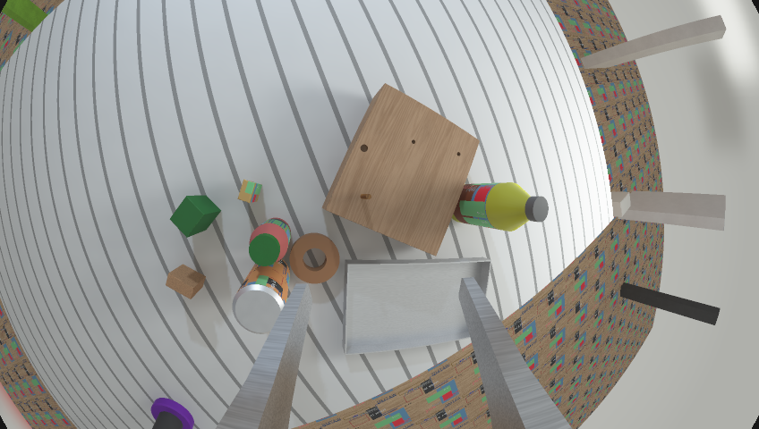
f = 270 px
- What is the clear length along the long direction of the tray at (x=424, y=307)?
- 24 cm
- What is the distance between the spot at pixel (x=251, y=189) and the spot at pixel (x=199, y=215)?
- 7 cm
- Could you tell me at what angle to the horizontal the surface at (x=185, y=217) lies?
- 0 degrees
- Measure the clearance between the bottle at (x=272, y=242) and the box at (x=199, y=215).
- 6 cm
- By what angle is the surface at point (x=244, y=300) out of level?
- 0 degrees
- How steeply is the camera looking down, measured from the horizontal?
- 73 degrees
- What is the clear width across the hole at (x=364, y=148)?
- 1 cm
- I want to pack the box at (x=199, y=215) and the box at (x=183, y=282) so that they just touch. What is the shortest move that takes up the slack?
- 6 cm
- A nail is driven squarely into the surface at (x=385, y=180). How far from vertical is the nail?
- 0 degrees
